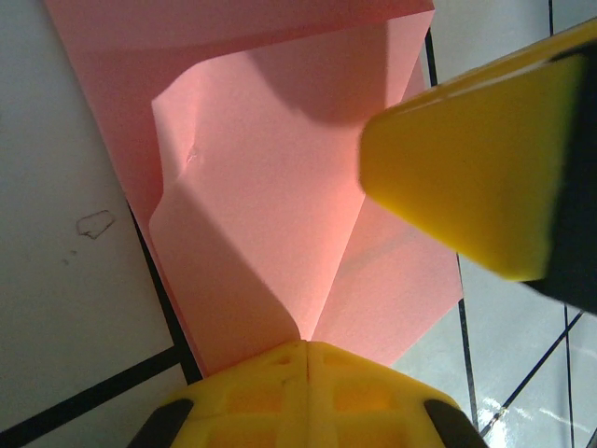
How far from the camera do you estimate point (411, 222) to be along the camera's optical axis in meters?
0.072

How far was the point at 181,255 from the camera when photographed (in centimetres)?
7.4

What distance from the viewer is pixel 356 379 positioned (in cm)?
7.2

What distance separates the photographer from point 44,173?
0.199 feet

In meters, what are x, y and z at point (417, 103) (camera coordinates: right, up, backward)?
(0.023, 0.024, -0.071)

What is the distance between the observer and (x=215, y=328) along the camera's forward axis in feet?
0.260

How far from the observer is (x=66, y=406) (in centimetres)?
6.5

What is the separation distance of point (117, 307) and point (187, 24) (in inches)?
2.23

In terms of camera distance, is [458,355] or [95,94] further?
[458,355]

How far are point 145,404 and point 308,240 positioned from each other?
5.0 cm

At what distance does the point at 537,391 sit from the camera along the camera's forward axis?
0.191 m

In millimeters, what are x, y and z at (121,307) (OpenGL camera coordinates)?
(-33, -15, -69)

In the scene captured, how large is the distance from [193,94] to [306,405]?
2.45 inches

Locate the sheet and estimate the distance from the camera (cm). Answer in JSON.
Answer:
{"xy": [252, 188], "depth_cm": 8.3}

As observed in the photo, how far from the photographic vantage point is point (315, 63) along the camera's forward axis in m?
0.091

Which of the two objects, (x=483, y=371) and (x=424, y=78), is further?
(x=483, y=371)

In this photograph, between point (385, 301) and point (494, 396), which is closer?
point (385, 301)
